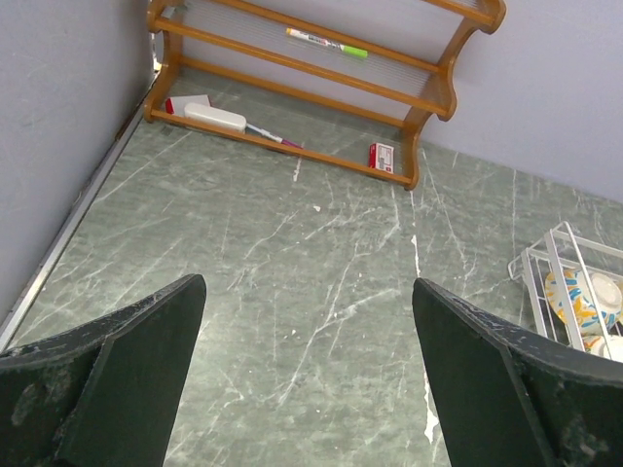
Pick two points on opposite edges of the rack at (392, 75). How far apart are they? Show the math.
True size ≈ 51.1 cm
Opposite edges: (149, 94), (455, 94)
Size in the image = 455 - 149 = 306 px
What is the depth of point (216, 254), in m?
0.540
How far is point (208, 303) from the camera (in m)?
0.498
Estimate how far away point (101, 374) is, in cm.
8.1
